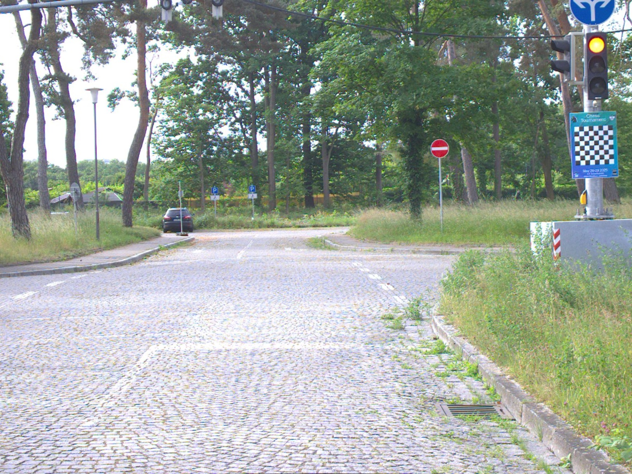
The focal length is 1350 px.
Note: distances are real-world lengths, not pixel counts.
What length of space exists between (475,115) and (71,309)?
94.1 ft

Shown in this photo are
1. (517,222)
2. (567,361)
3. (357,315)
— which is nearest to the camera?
(567,361)

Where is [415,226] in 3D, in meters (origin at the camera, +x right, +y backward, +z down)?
(3.42, -46.31, -0.36)

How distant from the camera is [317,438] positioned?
8609 mm

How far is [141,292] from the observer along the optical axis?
22.7 meters

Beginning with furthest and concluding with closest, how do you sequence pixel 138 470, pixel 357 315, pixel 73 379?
pixel 357 315 → pixel 73 379 → pixel 138 470

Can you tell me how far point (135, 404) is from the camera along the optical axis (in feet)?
33.1

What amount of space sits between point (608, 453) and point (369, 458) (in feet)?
4.84

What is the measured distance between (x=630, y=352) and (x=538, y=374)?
135cm

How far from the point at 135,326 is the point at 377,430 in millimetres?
8155

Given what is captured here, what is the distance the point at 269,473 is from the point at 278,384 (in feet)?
11.6

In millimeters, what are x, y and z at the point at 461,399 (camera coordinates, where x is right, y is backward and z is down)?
(1167, -10847, 1290)

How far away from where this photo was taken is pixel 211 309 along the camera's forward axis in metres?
18.8

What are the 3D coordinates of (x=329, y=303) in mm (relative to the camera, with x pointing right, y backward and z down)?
(191, -19363, 948)

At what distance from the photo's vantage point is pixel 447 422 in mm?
9588

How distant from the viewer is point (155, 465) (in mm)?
7700

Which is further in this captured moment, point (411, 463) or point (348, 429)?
point (348, 429)

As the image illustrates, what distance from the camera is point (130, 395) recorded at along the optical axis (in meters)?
10.6

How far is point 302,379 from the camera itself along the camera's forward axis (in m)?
11.6

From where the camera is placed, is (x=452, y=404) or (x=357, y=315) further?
(x=357, y=315)

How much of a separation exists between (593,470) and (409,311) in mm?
10329

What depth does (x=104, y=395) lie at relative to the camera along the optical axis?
35.2 feet

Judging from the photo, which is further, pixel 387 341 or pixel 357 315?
pixel 357 315
